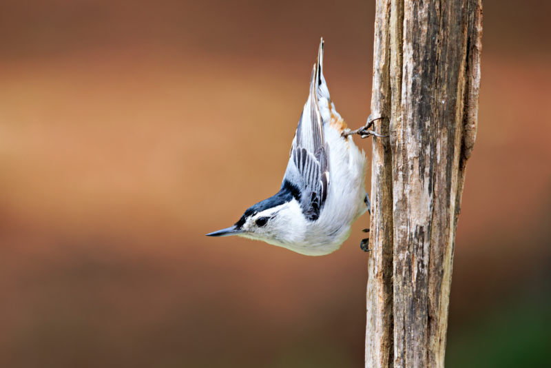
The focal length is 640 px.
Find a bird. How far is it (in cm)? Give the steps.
Pixel: (314, 181)
Opposite edges: (291, 249), (322, 38)
Size in pixels = sqrt((322 - 291)^2 + (249 - 38)^2) = 213 px
True size: about 11.0 cm
Distance from the camera = focal length * true size / size in pixels = 640 * 11.0 / 213 = 33.1 cm
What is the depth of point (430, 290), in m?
0.270
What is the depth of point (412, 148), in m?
0.266
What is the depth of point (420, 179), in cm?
26.6
